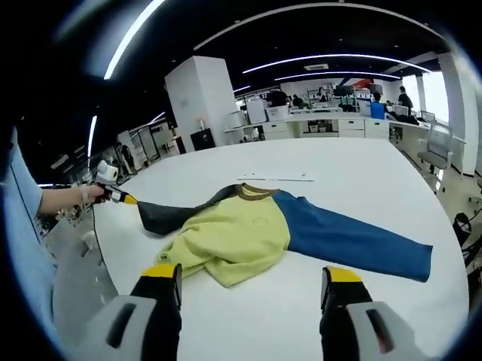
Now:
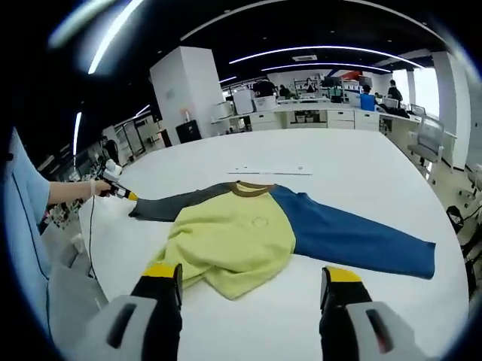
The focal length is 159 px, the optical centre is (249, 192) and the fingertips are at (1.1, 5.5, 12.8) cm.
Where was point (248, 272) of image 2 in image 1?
[244, 263]
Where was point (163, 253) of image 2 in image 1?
[171, 245]
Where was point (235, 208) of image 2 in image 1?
[239, 210]
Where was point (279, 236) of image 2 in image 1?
[275, 234]
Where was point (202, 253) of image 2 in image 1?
[205, 244]
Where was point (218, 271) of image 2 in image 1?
[218, 262]
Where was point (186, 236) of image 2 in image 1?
[193, 232]
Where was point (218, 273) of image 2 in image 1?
[218, 263]
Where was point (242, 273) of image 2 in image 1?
[239, 263]
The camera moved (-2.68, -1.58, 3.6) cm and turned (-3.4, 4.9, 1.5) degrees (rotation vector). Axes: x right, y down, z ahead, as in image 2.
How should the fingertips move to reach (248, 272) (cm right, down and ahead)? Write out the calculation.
In image 1: (244, 263)
Lens distortion: too large to triangulate
Depth by eye ≈ 22.6 cm
Right of the camera ≈ -0.2 cm
Down from the camera ≈ 12.5 cm
From the fingertips = (right, down, depth) - fingertips = (-0.2, 12.5, 22.6) - (1.1, 5.5, 12.8) = (-1.3, 7.0, 9.8) cm
Would the fingertips close on that exact spot? no
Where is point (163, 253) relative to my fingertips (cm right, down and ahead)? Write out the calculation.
In image 1: (171, 245)
Lens distortion: too large to triangulate
Depth by eye ≈ 26.4 cm
Right of the camera ≈ -16.8 cm
Down from the camera ≈ 11.9 cm
From the fingertips = (right, down, depth) - fingertips = (-16.8, 11.9, 26.4) - (1.1, 5.5, 12.8) = (-17.9, 6.4, 13.6) cm
Would the fingertips close on that exact spot? no
